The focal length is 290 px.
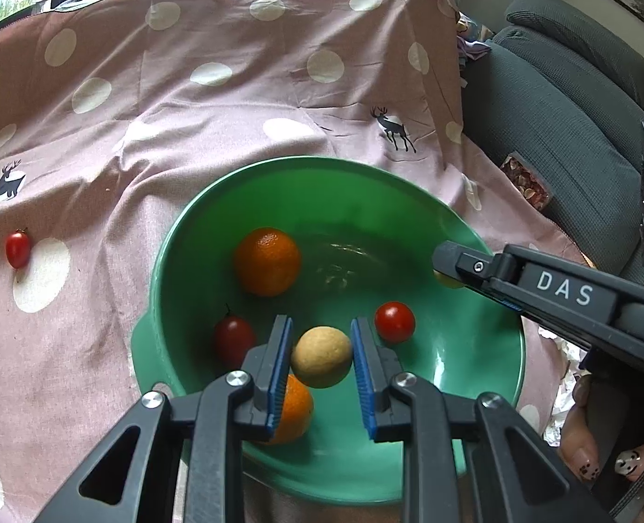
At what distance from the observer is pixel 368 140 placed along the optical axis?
397 mm

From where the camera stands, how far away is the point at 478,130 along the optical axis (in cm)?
50.6

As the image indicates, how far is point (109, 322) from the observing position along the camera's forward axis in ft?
0.460

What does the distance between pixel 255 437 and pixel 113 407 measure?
0.389 ft

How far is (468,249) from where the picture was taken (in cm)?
13.5

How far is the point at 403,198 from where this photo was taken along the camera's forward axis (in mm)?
204

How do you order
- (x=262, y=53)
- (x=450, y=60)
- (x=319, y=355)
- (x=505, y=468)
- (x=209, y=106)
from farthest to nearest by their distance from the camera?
(x=450, y=60), (x=262, y=53), (x=209, y=106), (x=319, y=355), (x=505, y=468)

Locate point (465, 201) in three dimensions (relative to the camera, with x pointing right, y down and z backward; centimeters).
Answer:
(21.7, -9.0, -38.5)

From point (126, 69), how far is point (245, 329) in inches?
17.14

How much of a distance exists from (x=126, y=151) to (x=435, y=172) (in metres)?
0.429

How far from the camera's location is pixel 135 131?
23.5 cm

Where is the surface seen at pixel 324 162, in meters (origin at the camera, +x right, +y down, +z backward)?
(0.002, -0.068, -0.189)

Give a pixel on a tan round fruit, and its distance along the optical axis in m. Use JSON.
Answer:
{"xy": [322, 357], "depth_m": 0.101}

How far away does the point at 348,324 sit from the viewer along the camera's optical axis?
7.90 inches

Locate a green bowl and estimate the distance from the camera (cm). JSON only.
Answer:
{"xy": [171, 248], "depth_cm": 11.5}

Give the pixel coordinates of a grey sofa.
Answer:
(557, 103)

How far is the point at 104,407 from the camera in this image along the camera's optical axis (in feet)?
0.373

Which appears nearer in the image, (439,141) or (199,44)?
(199,44)

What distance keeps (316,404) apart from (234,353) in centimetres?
5.9

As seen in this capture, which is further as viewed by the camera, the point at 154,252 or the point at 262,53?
the point at 262,53
